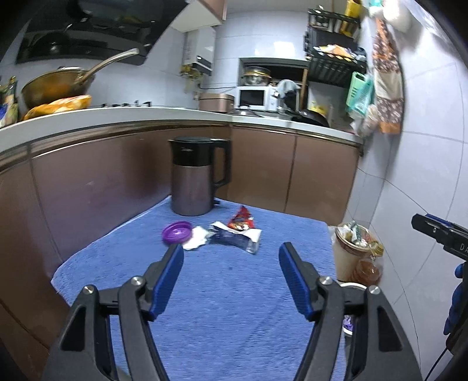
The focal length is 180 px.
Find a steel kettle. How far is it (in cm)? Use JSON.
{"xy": [194, 185], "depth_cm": 53.7}
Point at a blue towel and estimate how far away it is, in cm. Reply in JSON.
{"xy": [231, 320], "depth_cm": 24.6}
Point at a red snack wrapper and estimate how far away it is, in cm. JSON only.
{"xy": [242, 221], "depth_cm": 51.2}
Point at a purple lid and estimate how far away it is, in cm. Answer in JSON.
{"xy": [177, 232], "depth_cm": 45.4}
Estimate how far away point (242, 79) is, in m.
1.504
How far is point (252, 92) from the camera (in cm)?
149.4
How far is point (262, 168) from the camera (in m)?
1.206
